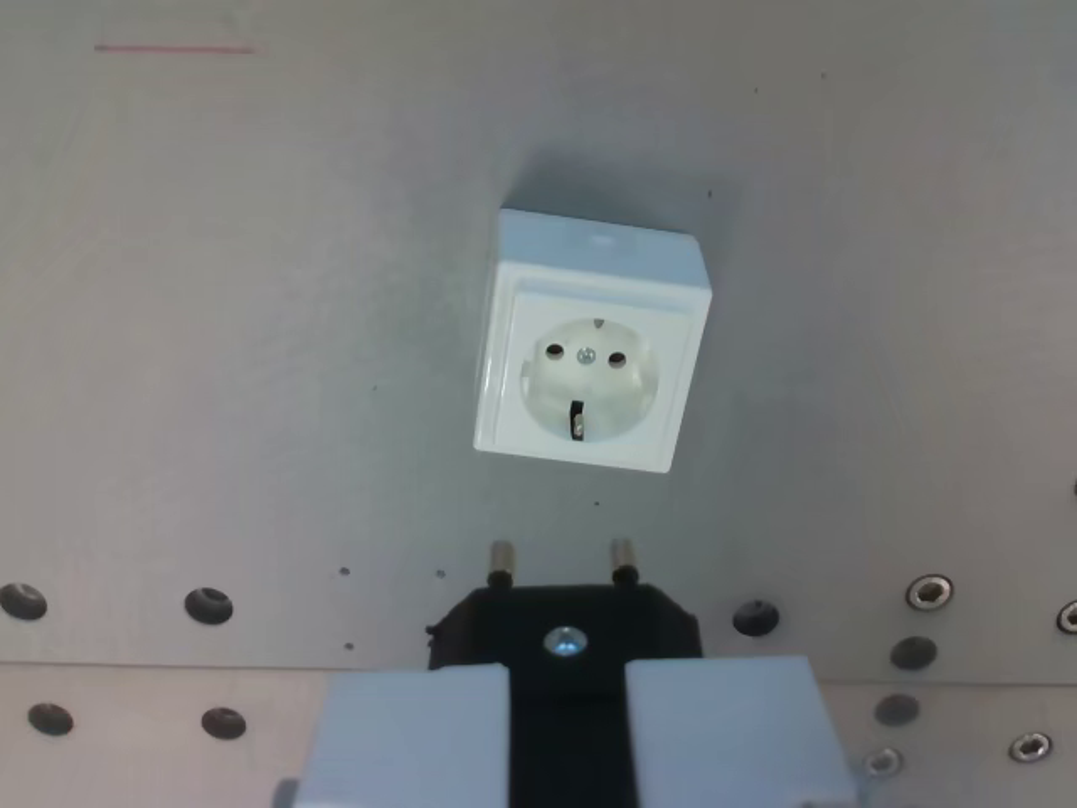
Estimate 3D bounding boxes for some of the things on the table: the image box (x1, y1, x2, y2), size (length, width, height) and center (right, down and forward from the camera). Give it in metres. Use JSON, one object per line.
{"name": "white power socket", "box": [475, 210, 712, 471], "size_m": [0.063, 0.061, 0.047], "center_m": [0.014, -0.022, 0.312]}

